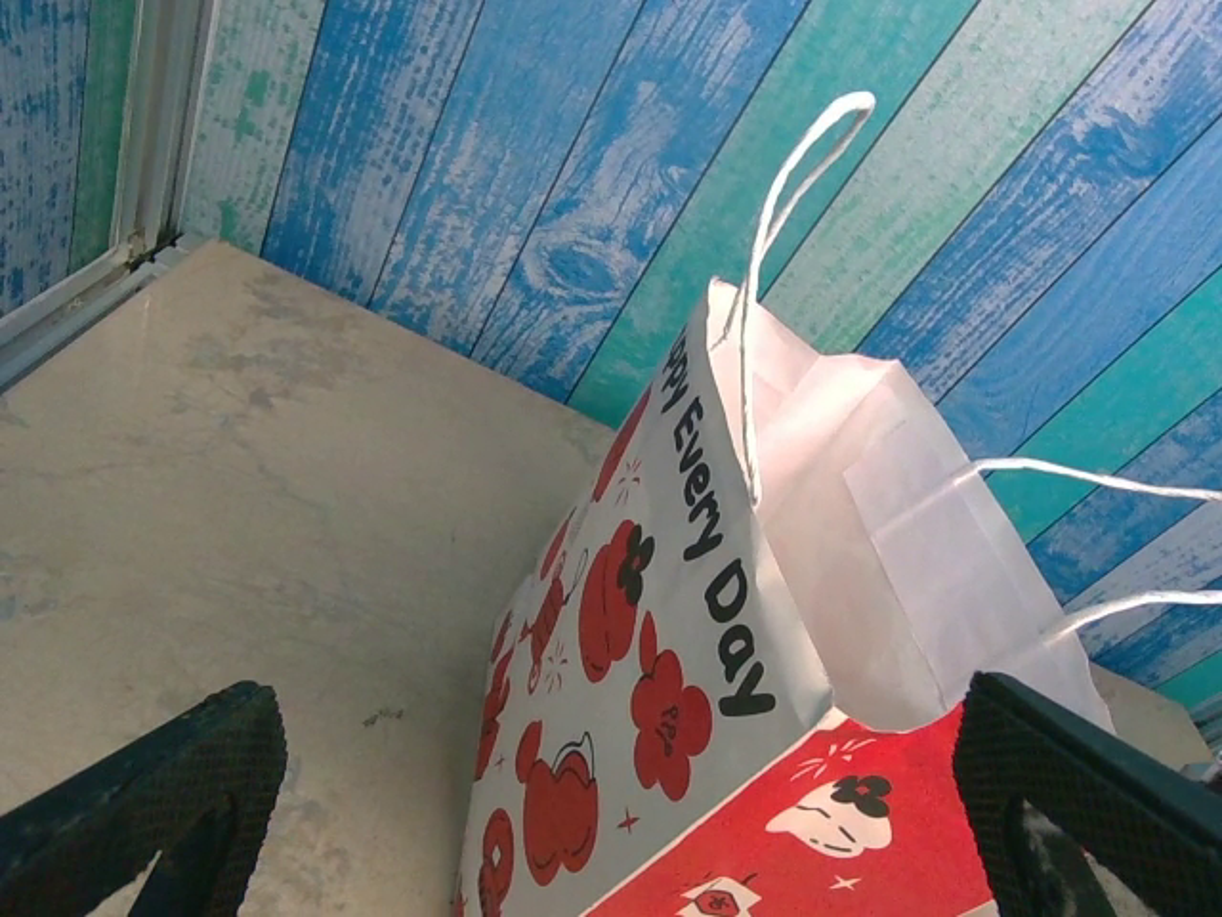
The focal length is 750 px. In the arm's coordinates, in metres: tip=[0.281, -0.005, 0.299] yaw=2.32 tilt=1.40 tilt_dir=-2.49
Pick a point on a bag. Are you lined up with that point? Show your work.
Bag: pixel (673, 673)
Spot straight below the gripper: below the image
Offset right in the image ≈ 0.058 m
Offset up in the image ≈ 0.074 m
Image right, in the arm's axes = (cos(yaw), sin(yaw)) = (cos(2.32), sin(2.32)) = (-0.681, 0.732)
Image up, in the arm's axes = (-sin(yaw), cos(yaw)) = (-0.732, -0.681)
Move = offset right * image right + offset up * image up = 0.058 * (-0.681, 0.732) + 0.074 * (-0.732, -0.681) = (-0.094, -0.008) m
Target = tip + move = (0.281, -0.005) + (-0.094, -0.008) = (0.187, -0.013) m
Distance to move = sqrt((-0.094)^2 + (-0.008)^2) = 0.094 m
Lined up (within 0.02 m)? 0.094 >= 0.02, so no
